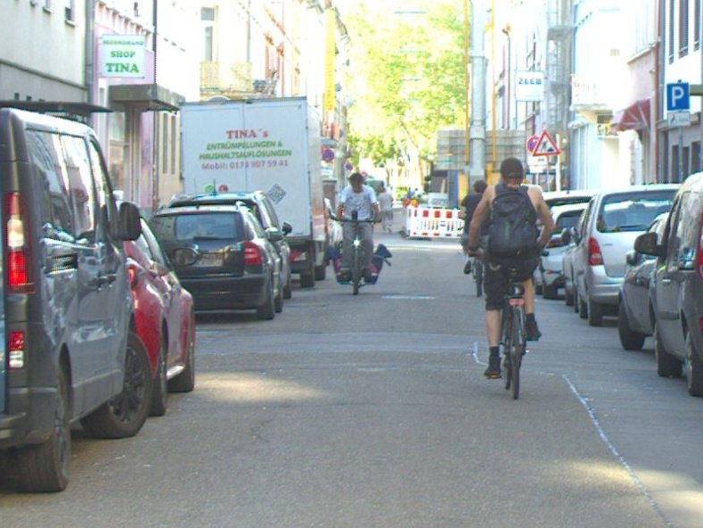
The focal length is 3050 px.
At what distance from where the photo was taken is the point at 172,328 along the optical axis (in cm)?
2042

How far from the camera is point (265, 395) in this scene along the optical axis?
905 inches

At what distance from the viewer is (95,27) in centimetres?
5312

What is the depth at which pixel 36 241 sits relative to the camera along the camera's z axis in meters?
14.7

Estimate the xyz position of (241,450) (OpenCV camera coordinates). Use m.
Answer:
(-0.65, 1.10, 18.13)

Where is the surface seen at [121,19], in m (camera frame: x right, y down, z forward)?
(-4.32, -4.57, 57.38)

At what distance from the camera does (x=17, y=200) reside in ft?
48.4

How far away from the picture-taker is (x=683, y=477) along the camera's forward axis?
16.8 metres

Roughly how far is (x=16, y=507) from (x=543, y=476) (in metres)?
3.21

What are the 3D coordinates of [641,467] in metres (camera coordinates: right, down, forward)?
(1.64, 1.15, 17.34)

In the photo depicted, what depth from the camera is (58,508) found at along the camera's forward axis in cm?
1478

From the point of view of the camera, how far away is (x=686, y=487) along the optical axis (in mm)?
16267

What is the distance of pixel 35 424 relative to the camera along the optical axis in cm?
1475
